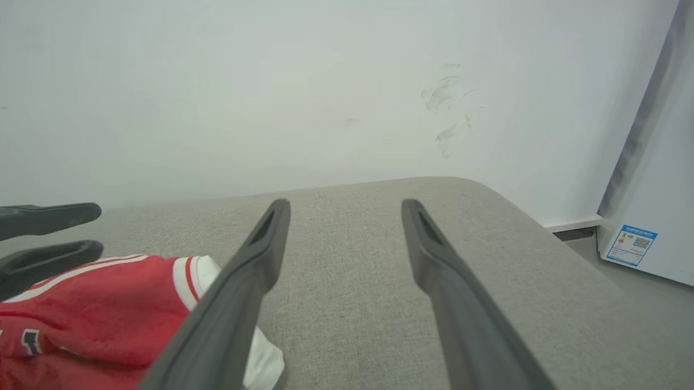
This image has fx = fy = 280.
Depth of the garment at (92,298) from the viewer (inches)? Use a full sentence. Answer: The garment at (92,298) is at a depth of 8.0 in.
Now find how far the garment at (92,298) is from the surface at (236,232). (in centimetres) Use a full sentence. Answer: The direct distance between the surface at (236,232) and the garment at (92,298) works out to 15.3 cm.
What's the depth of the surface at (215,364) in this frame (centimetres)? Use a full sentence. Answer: The surface at (215,364) has a depth from the camera of 5.6 cm.
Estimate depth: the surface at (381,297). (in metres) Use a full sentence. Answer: The surface at (381,297) is at a depth of 0.252 m.
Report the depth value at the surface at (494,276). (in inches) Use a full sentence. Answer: From the viewpoint of this photo, the surface at (494,276) is 10.7 in away.
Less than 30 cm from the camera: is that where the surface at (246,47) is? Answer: nope
